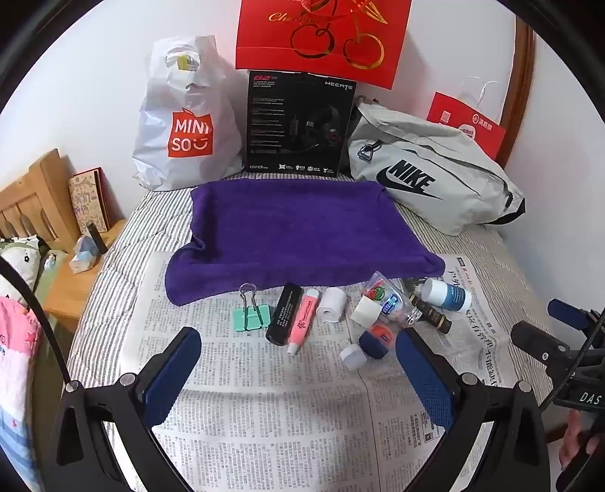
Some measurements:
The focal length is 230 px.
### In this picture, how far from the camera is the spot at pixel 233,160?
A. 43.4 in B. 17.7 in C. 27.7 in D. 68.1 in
B.

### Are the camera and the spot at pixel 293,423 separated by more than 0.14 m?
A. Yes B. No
A.

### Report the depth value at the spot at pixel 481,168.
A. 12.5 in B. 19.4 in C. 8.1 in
A.

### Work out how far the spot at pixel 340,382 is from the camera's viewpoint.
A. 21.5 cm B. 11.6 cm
A.

